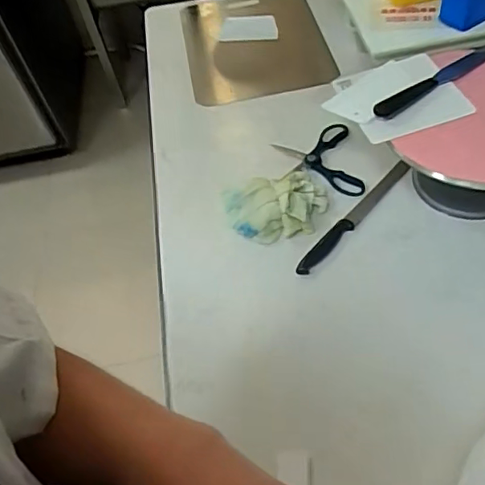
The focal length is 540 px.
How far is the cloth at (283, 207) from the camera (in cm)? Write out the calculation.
Edge pixels: (229, 220), (326, 193)
Real size: about 16.2 cm
Apparent size = sqrt((326 - 229)^2 + (220 - 193)^2) = 101 px
Depth = focal length * real size / apparent size = 540 * 16.2 / 101 = 86.6 cm
